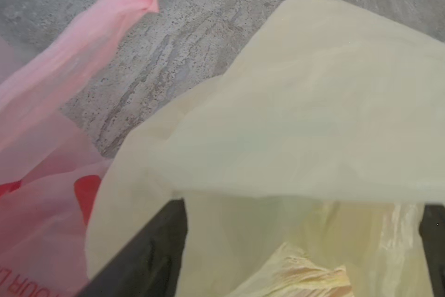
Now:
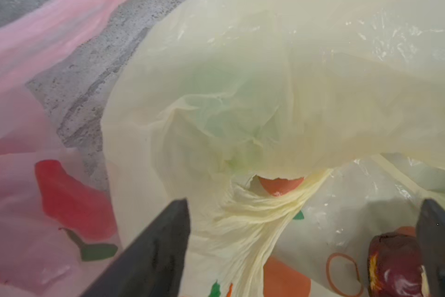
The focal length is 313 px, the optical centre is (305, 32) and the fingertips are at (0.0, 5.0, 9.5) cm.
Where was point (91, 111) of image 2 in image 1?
[124, 121]
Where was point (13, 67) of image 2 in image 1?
[36, 104]
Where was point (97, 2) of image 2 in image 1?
[104, 32]
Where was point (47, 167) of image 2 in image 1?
[85, 183]
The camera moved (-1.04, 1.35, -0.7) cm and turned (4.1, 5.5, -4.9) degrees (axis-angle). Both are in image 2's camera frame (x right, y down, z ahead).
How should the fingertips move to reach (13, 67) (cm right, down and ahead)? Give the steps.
In image 1: (36, 104)
Lens distortion: small
With the camera's turn undone = (36, 104) rotated by (-4.1, -5.5, 4.9) degrees = (-34, 109)
Parallax in x = -34 − 13 = -47 px
Pixels from centre = -34 − 305 = -339 px
Depth = (focal length × move right − pixels from centre × move ahead) / parallax = (313 × (-1.04) − (-339) × (-0.7)) / (-47) = (-325.52 − 237.3) / (-47) = -562.82 / (-47) = 12.0 cm
Right of the camera = (x − centre x) × depth / focal length = (13 − 305) × 12.0 / 313 = -11.2 cm
Down from the camera = (y − centre y) × depth / focal length = (67 − 32) × 12.0 / 313 = 1.3 cm
From the fingertips = (right, down, depth) − fingertips = (-11.2, 1.3, 12.0) − (0.0, 5.0, 9.5) = (-11.2, -3.7, 2.5) cm
Is that point where the fingertips would close? no
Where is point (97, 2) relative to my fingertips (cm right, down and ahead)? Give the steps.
In image 1: (104, 32)
Lens distortion: small
With the camera's turn undone = (104, 32) rotated by (-4.1, -5.5, 4.9) degrees = (58, 35)
Parallax in x = 58 − 97 = -39 px
Pixels from centre = 58 − 305 = -247 px
Depth = (focal length × move right − pixels from centre × move ahead) / parallax = (313 × (-1.04) − (-247) × (-0.7)) / (-39) = (-325.52 − 172.9) / (-39) = -498.42 / (-39) = 12.8 cm
Right of the camera = (x − centre x) × depth / focal length = (97 − 305) × 12.8 / 313 = -8.5 cm
Down from the camera = (y − centre y) × depth / focal length = (2 − 32) × 12.8 / 313 = -1.2 cm
From the fingertips = (right, down, depth) − fingertips = (-8.5, -1.2, 12.8) − (0.0, 5.0, 9.5) = (-8.5, -6.2, 3.3) cm
Is that point where the fingertips would close? no
